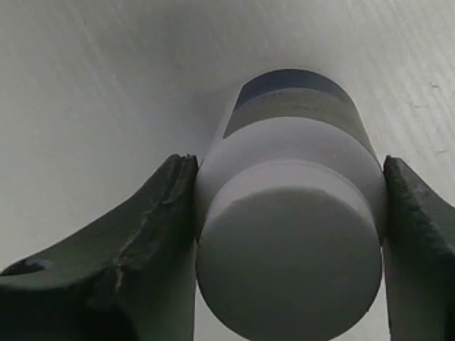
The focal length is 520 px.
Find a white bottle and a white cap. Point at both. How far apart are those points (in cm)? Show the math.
White bottle: pixel (291, 195), depth ≈ 10.2 cm
White cap: pixel (288, 262), depth ≈ 10.6 cm
Offset in the image plane ≈ 1.4 cm
Depth offset = 10.6 - 10.2 = 0.4 cm
Distance = √(offset in the image plane² + depth offset²) = √(1.4² + 0.4²) = 1.5 cm
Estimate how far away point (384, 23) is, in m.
0.18
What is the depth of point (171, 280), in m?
0.09
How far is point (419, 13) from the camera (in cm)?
18.0
